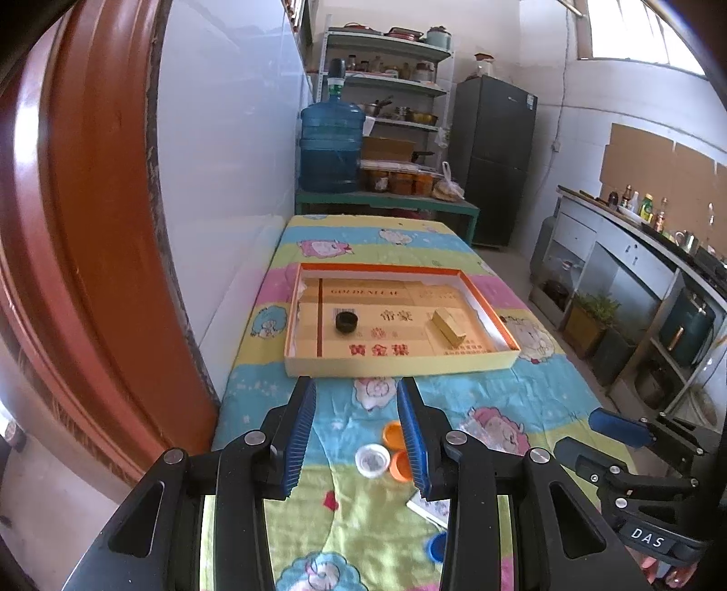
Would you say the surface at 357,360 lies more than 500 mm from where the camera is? Nope
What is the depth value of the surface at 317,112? 882 mm
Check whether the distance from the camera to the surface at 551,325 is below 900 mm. Nope
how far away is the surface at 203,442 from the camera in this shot 220 mm
